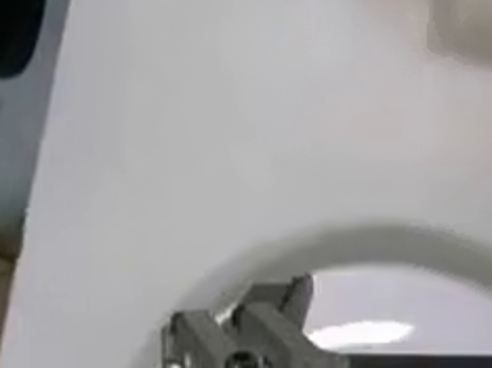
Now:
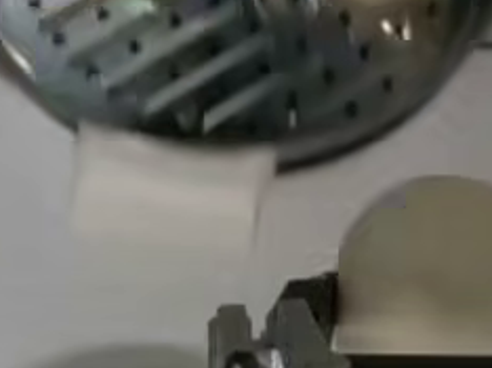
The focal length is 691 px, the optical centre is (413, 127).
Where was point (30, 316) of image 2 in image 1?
[291, 186]
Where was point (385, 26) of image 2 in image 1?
out of view
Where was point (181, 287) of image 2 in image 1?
[445, 168]
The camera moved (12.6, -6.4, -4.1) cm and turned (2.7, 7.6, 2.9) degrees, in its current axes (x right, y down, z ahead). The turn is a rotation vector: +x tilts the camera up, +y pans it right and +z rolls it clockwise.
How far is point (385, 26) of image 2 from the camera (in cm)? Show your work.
Match in image 1: out of view, so can't triangulate
Depth by eye ≈ 39.7 cm
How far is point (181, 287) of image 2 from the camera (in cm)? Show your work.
Match in image 1: (445, 168)
Lens distortion: small
Corrected for the turn = (445, 168) rotated by (-2.7, -7.6, -2.9) degrees = (356, 202)
Parallax in x = 356 - 181 = 175 px
Pixels from centre = 356 - 413 = -57 px
Depth = (focal length × move right - pixels from centre × move ahead) / parallax = (691 × 12.6 - (-57) × (-4.1)) / 175 = (8706.6 - 233.7) / 175 = 8472.9 / 175 = 48.4 cm
